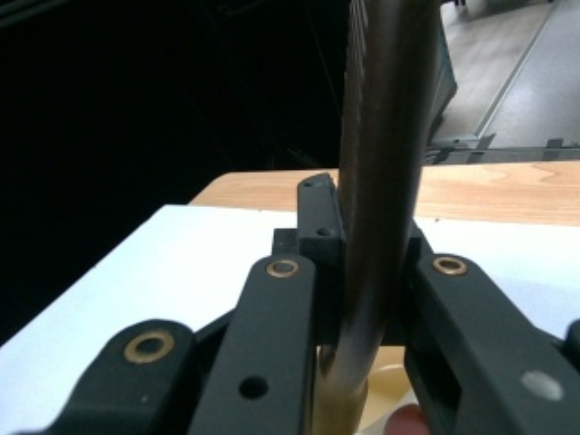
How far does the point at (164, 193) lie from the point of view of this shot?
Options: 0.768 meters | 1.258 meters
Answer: 1.258 meters
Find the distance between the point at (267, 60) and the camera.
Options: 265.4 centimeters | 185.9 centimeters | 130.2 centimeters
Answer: 130.2 centimeters
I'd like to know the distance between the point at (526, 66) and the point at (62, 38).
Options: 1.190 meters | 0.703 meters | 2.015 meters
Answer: 2.015 meters
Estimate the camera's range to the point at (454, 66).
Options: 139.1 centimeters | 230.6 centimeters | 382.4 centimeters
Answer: 230.6 centimeters
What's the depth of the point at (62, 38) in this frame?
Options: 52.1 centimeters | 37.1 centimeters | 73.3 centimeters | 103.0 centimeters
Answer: 103.0 centimeters
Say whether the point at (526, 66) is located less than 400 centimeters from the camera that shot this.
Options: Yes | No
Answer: Yes
